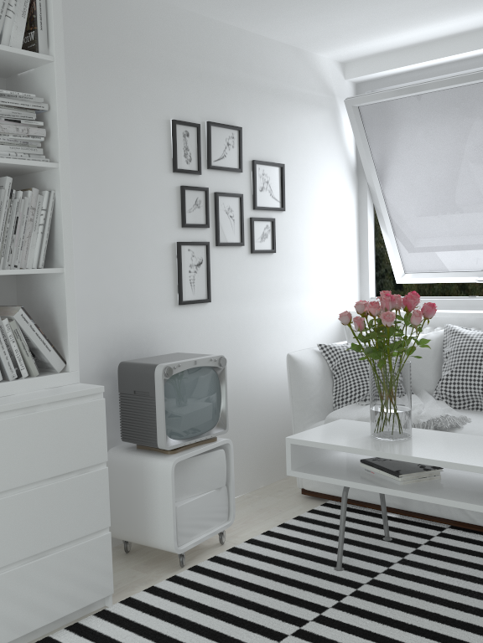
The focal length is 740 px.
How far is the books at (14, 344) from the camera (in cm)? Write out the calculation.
Edges: (3, 318), (24, 378)
Actual size ~ 22.5 cm
Size in the image = sqrt((24 - 3)**2 + (378 - 318)**2) = 64 px
Distance from the camera = focal length * actual size / size in the image = 740 * 22.5 / 64 = 260.2 cm
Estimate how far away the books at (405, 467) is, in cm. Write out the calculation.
Edges: (360, 463), (439, 475)
Actual size ~ 32.0 cm
Size in the image = sqrt((439 - 360)**2 + (475 - 463)**2) = 80 px
Distance from the camera = focal length * actual size / size in the image = 740 * 32.0 / 80 = 296.0 cm
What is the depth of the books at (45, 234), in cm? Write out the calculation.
Edges: (53, 190), (39, 268)
Actual size ~ 29.4 cm
Size in the image = sqrt((53 - 39)**2 + (268 - 190)**2) = 79 px
Distance from the camera = focal length * actual size / size in the image = 740 * 29.4 / 79 = 275.4 cm
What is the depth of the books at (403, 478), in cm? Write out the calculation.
Edges: (359, 466), (441, 472)
Actual size ~ 33.2 cm
Size in the image = sqrt((441 - 359)**2 + (472 - 466)**2) = 82 px
Distance from the camera = focal length * actual size / size in the image = 740 * 33.2 / 82 = 299.6 cm
